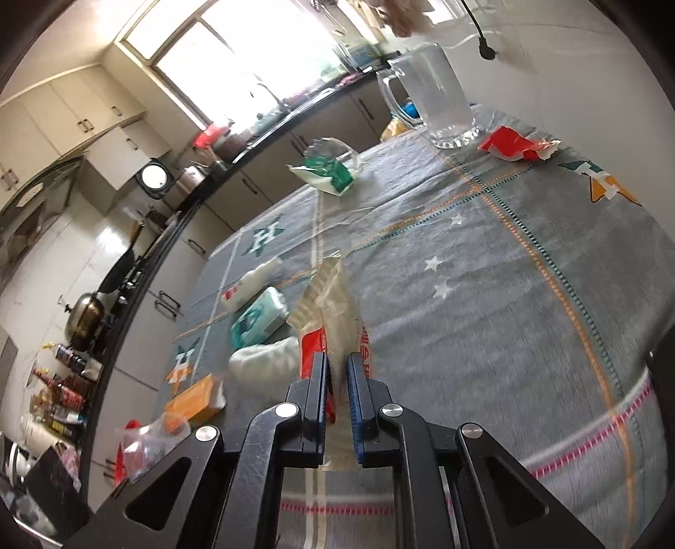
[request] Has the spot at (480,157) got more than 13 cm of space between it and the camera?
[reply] yes
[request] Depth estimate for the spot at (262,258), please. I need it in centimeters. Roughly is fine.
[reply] 41 cm.
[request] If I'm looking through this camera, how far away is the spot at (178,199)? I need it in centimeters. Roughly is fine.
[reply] Depth: 140 cm.
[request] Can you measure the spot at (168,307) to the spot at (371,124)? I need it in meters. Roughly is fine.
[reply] I get 1.35 m.
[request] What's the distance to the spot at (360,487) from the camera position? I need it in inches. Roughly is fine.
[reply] The spot at (360,487) sits about 5 in away.
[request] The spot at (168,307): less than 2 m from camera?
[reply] yes
